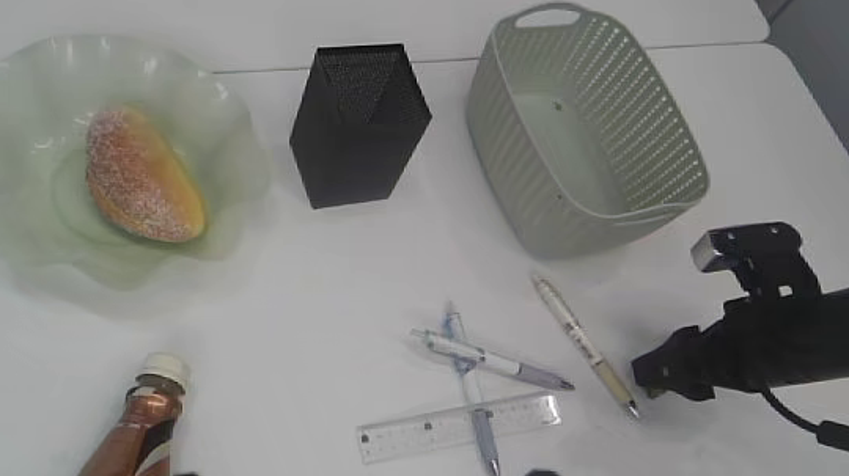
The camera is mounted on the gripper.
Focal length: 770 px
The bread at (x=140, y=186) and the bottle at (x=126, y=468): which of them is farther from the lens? the bread
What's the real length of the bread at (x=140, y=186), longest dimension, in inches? 4.2 inches
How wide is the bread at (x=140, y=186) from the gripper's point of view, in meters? 0.066 meters
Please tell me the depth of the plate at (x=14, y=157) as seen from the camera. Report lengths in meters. 0.572 meters
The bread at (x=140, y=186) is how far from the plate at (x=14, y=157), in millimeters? 109 millimeters
